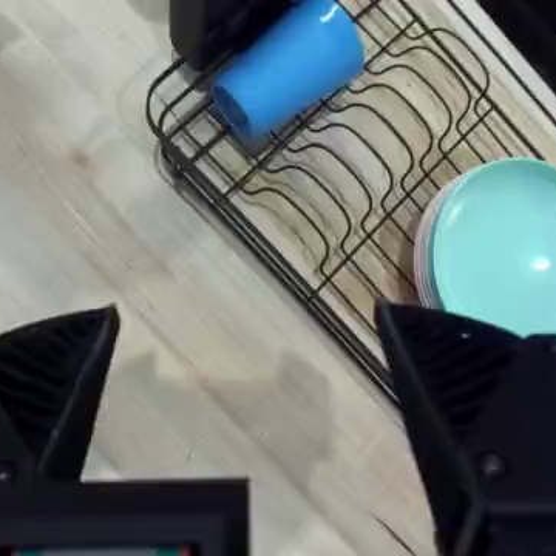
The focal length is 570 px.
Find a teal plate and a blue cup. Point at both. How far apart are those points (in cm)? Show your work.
Teal plate: at (527, 260), depth ≈ 47.6 cm
Blue cup: at (303, 61), depth ≈ 41.4 cm
Gap in the image plane ≈ 24.4 cm
Depth gap = 47.6 - 41.4 = 6.2 cm
Total distance = √(gap in the image plane² + depth gap²) = √(24.4² + 6.2²) = 25.2 cm
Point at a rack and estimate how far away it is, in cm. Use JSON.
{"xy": [317, 192], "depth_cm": 49.0}
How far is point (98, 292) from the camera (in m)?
0.440
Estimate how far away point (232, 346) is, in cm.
45.7
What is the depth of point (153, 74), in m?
0.474
